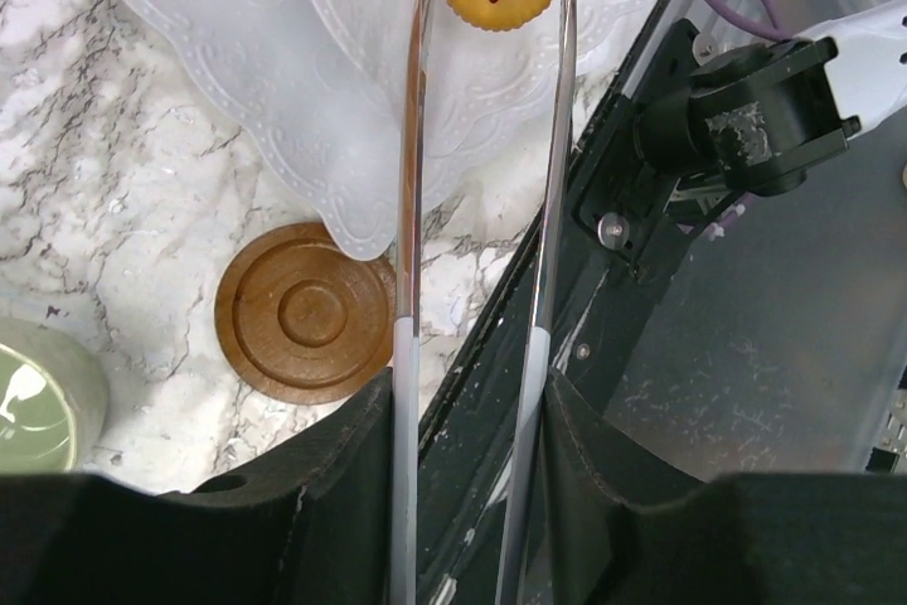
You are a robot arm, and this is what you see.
Which way is the pale green mug @ (9, 406) from the fingertips, left or right, and how far in inches? Just the number. Use signs: + is left. -> 8.9
Along the tool's pointing axis, how far past the tip is the pale green mug @ (9, 406) in inches? Just the number. -> 2.0
